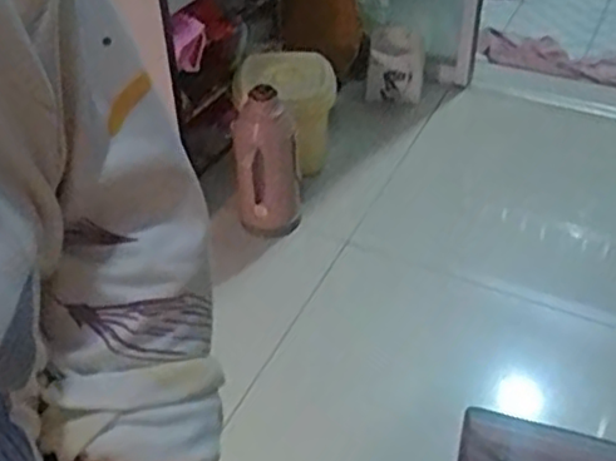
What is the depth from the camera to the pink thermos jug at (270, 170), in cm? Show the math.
Opposite edges: (259, 85), (274, 237)
Real size across the line of sight ≈ 36.0 cm
Size in the image = sqrt((274 - 259)^2 + (237 - 85)^2) = 153 px
Focal length ≈ 770 px
Depth = focal length * real size / size in the image = 770 * 36.0 / 153 = 181.2 cm
